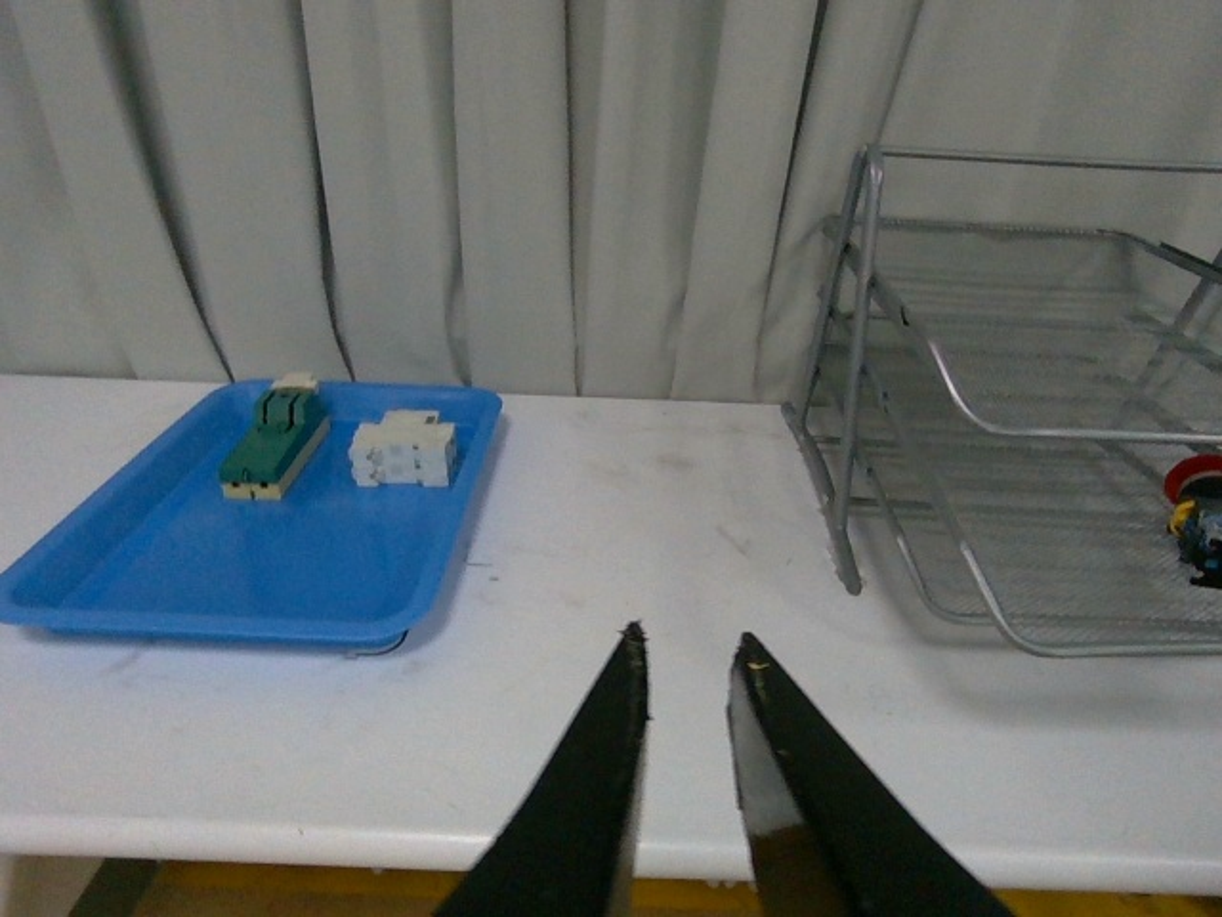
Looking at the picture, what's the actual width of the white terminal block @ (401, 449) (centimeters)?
8.1 cm
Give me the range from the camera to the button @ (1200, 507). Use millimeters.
382 mm
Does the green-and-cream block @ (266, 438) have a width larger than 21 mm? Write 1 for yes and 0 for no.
1
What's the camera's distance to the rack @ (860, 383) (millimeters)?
525 mm
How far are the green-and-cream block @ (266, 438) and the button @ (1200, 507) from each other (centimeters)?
61.6 cm
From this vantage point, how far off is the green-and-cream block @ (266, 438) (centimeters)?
60.6 cm
